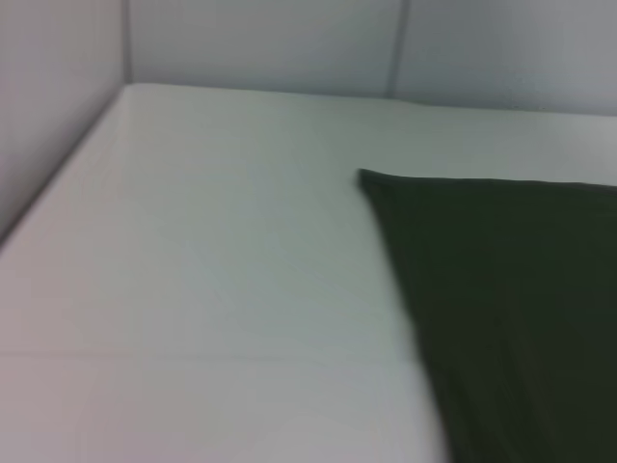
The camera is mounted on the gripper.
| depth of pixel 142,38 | 82.0cm |
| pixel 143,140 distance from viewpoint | 64.8cm |
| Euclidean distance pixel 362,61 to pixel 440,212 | 38.0cm |
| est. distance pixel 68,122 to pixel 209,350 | 38.6cm |
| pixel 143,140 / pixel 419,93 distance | 41.8cm |
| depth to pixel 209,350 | 35.1cm |
